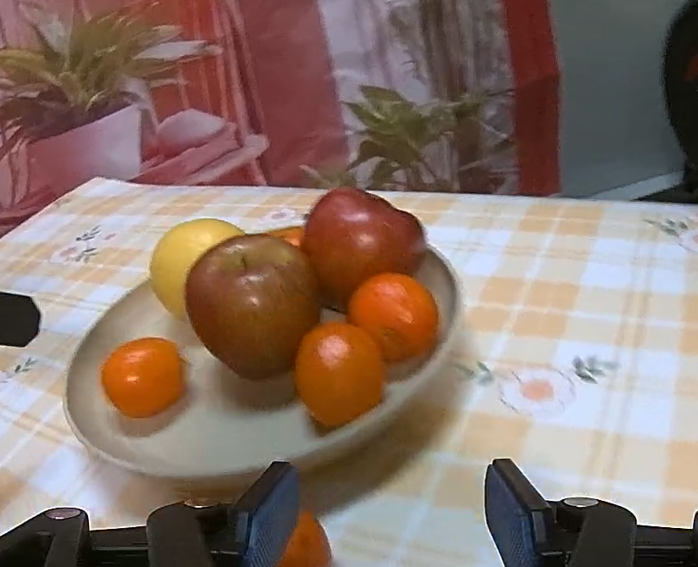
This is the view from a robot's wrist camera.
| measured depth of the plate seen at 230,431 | 268 mm |
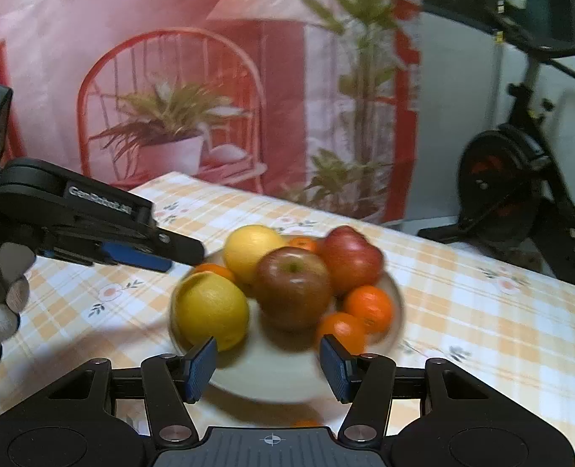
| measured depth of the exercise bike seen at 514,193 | 953 mm |
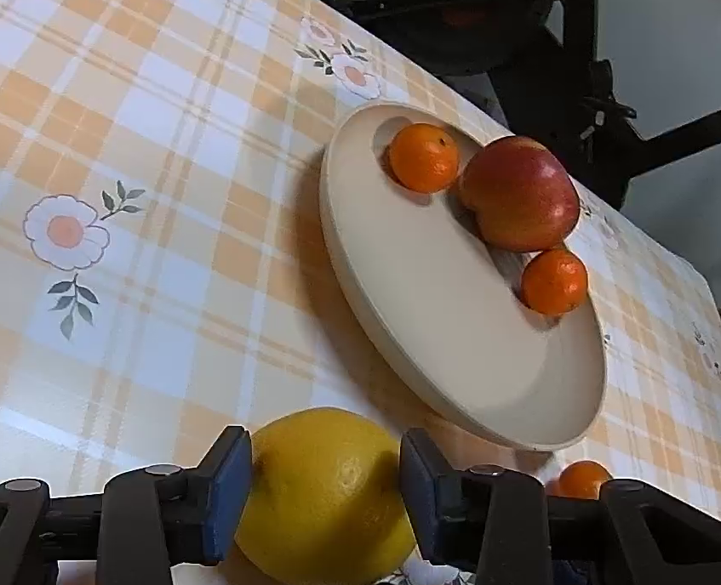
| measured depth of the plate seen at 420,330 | 289 mm |
